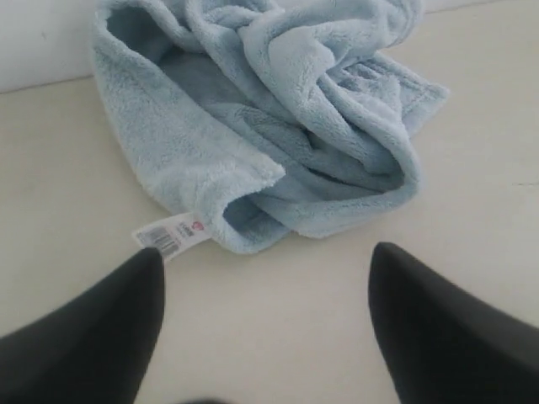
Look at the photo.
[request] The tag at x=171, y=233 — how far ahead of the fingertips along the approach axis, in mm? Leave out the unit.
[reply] 143
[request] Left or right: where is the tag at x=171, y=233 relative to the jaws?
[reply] left
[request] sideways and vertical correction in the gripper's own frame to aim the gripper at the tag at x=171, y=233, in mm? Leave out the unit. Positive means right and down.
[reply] [-65, 55]
